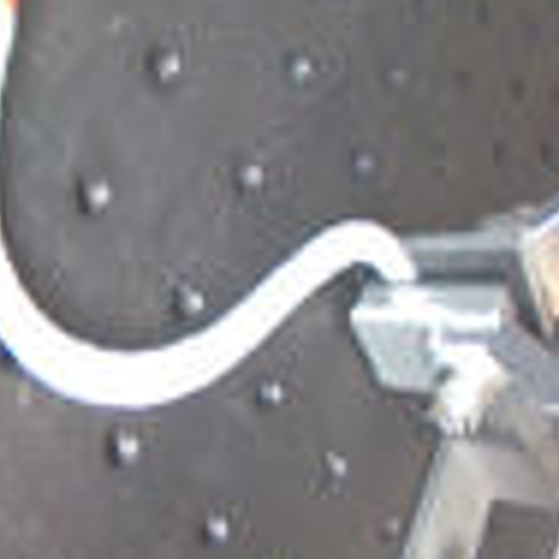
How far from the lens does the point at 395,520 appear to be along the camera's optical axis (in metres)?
0.155

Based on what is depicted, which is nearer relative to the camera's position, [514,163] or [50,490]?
[50,490]

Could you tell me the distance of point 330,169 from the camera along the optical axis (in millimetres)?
143

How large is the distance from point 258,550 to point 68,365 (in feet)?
0.177

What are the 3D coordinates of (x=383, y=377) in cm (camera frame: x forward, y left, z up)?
(14.3, -2.4, -1.7)

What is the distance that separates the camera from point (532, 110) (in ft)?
0.686

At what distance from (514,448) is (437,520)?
0.086ft

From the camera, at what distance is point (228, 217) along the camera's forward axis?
12.4 cm

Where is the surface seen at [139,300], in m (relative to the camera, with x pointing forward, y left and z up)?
(0.111, 0.025, -0.003)

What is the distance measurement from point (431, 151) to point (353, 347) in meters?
0.051

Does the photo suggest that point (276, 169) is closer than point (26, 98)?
No

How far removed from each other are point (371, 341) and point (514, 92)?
111 mm

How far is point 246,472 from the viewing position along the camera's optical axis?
12.5 centimetres

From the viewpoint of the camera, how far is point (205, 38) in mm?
121

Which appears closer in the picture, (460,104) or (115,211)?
(115,211)

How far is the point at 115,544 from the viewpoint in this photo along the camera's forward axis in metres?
0.106

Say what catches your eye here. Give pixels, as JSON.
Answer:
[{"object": "cable", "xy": [56, 347]}]

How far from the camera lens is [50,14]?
10.1cm
